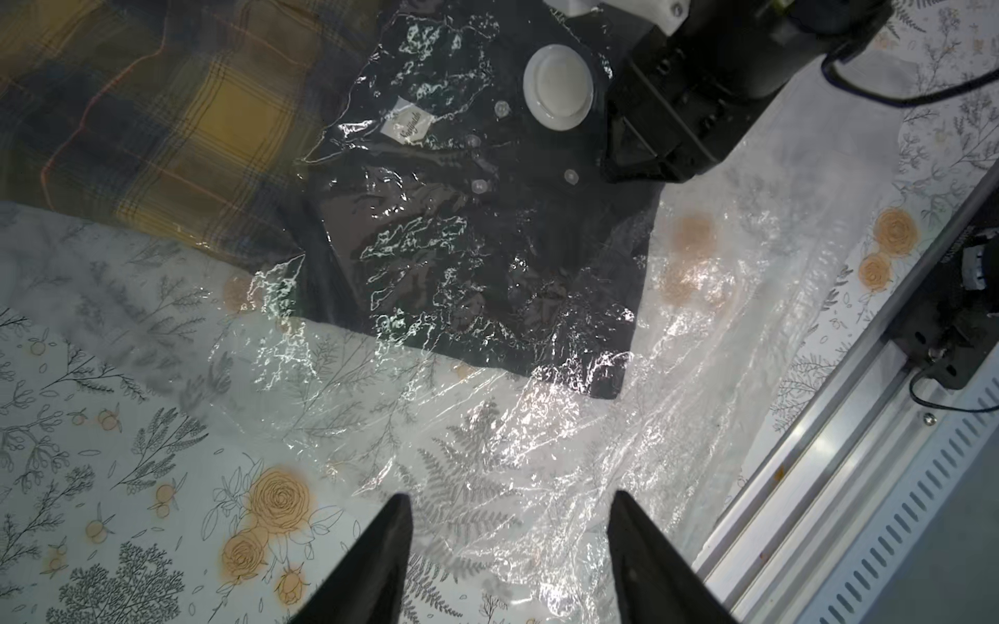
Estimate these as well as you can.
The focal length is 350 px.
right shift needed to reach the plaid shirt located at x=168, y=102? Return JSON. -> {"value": false}
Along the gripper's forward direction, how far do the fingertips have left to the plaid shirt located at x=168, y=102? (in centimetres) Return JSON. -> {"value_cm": 18.6}
